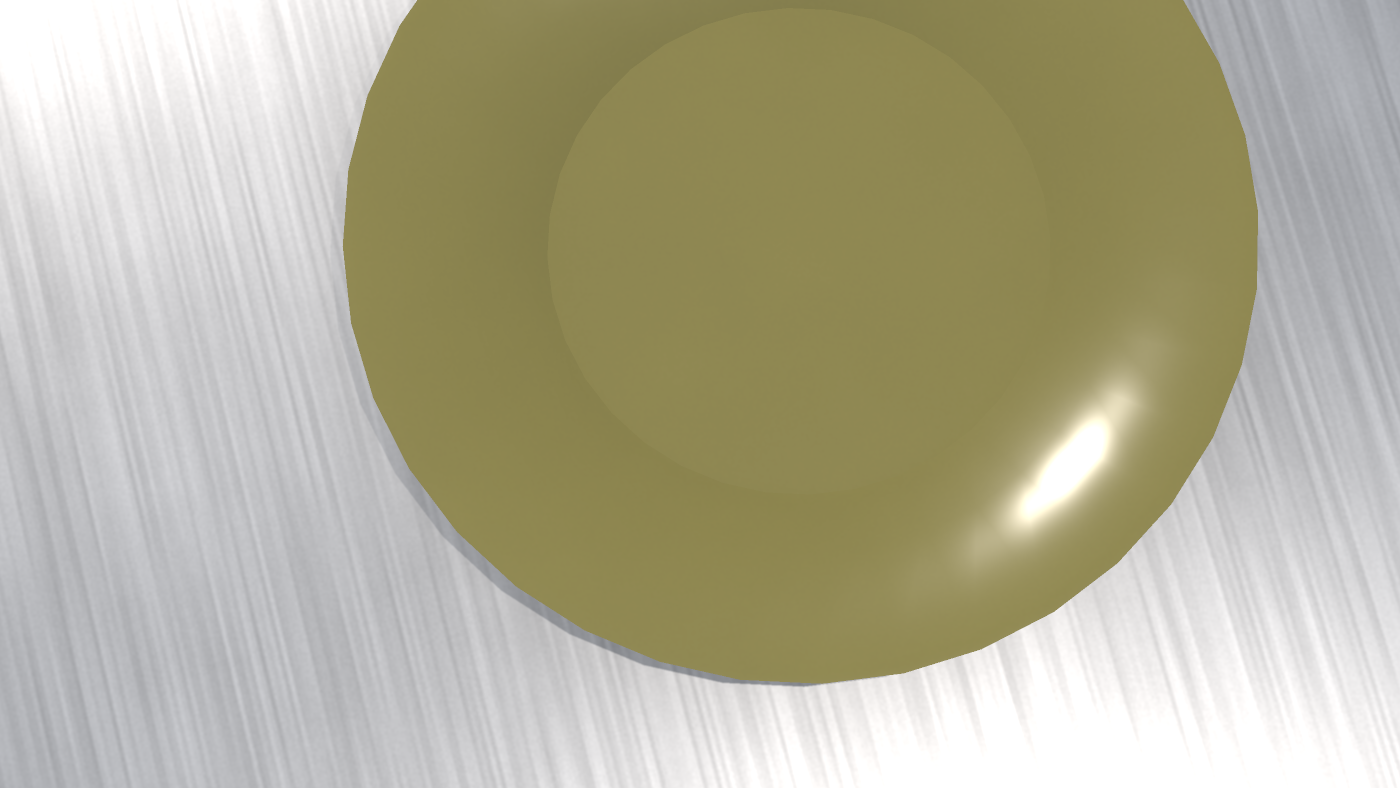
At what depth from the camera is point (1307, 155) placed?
1.973 feet

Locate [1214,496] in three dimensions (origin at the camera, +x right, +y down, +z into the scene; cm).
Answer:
(8.6, 1.7, 58.8)

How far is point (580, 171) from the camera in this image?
59.7 centimetres

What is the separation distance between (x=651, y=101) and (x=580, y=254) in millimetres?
30

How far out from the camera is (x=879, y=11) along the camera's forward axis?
1.975ft

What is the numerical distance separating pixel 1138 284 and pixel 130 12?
0.18 meters

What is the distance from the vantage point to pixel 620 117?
0.60 meters

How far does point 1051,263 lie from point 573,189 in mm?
82

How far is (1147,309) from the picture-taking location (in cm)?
58.3

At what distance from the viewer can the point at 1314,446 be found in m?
0.59

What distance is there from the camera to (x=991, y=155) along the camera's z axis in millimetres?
597

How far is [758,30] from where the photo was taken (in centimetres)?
60.2

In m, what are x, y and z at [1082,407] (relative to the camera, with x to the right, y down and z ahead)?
(0.063, 0.002, 0.581)

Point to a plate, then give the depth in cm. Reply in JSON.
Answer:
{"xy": [801, 307], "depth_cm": 59.1}
